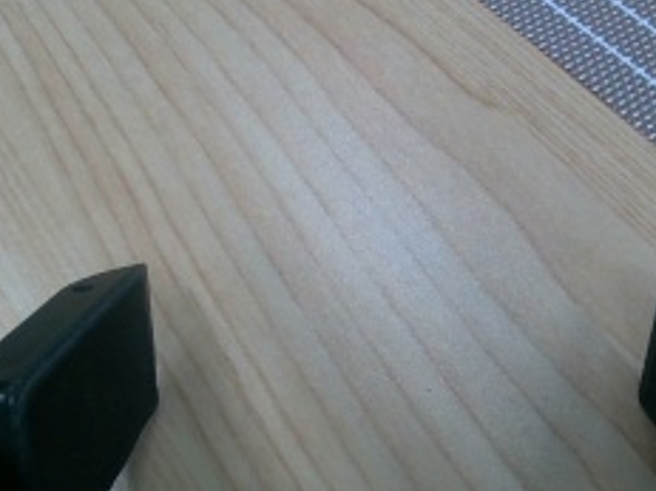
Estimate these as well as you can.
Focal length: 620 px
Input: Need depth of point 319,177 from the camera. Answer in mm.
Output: 129 mm
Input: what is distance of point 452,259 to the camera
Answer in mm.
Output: 119 mm
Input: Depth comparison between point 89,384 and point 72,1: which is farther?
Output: point 72,1
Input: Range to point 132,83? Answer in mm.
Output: 142 mm
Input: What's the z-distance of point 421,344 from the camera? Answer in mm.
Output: 111 mm
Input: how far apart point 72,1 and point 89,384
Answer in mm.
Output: 117 mm
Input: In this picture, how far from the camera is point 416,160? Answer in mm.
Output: 131 mm
